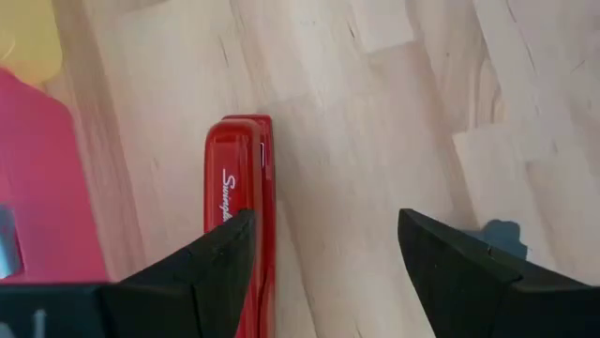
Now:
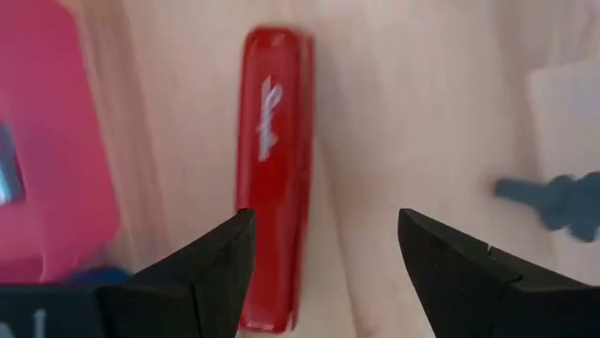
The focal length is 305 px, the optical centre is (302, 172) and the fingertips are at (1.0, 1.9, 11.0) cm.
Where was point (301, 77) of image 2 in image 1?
[254, 162]
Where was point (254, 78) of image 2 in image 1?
[215, 166]
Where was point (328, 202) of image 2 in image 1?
[293, 257]
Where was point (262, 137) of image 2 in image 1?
[223, 213]
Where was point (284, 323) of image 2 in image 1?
out of view
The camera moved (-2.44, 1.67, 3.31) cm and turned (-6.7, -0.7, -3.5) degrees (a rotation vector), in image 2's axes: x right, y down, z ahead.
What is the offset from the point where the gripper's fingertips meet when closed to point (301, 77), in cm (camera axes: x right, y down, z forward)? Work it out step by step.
Match in image 1: (254, 162)
Lens distortion: small
With the camera's turn undone = (254, 162) rotated by (6.7, 0.7, 3.5) degrees = (259, 123)
Parallax in y = 123 - 77 = 46 px
Pixels from centre = 123 - 172 = -49 px
Depth = (focal length * move down - pixels from centre * move ahead) / parallax = (305 * 1.67 - (-49) * 3.31) / 46 = (509.35 - (-162.19)) / 46 = 671.54 / 46 = 14.6 cm
Right of the camera = (x - centre x) * depth / focal length = (301 - 302) * 14.6 / 305 = 0.0 cm
Down from the camera = (y - centre y) * depth / focal length = (77 - 172) * 14.6 / 305 = -4.5 cm
From the fingertips = (right, down, depth) - fingertips = (0.0, -4.5, 14.6) - (1.0, 1.9, 11.0) = (-1.0, -6.4, 3.6) cm
Would closing now pinch that exact spot? no
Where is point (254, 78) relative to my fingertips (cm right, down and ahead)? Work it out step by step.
Match in image 1: (215, 166)
Lens distortion: small
With the camera's turn undone = (215, 166) rotated by (6.7, 0.7, 3.5) degrees = (220, 125)
Parallax in y = 125 - 78 = 47 px
Pixels from centre = 125 - 172 = -47 px
Depth = (focal length * move down - pixels from centre * move ahead) / parallax = (305 * 1.67 - (-47) * 3.31) / 47 = (509.35 - (-155.57)) / 47 = 664.92 / 47 = 14.1 cm
Right of the camera = (x - centre x) * depth / focal length = (254 - 302) * 14.1 / 305 = -2.2 cm
Down from the camera = (y - centre y) * depth / focal length = (78 - 172) * 14.1 / 305 = -4.3 cm
From the fingertips = (right, down, depth) - fingertips = (-2.2, -4.3, 14.1) - (1.0, 1.9, 11.0) = (-3.2, -6.2, 3.1) cm
Would closing now pinch that exact spot? no
